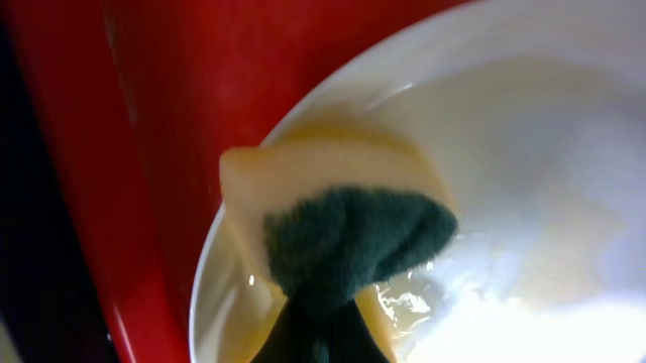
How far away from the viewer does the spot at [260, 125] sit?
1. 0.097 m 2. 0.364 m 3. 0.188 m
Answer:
1
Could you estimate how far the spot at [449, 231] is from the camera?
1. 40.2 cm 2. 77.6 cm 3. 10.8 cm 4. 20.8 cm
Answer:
3
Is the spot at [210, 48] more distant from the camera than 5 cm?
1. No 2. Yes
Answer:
2
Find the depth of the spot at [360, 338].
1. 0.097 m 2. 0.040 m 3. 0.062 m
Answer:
3
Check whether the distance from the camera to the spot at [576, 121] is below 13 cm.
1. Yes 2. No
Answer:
1
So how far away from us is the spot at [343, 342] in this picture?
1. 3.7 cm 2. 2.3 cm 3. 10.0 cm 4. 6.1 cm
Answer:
4
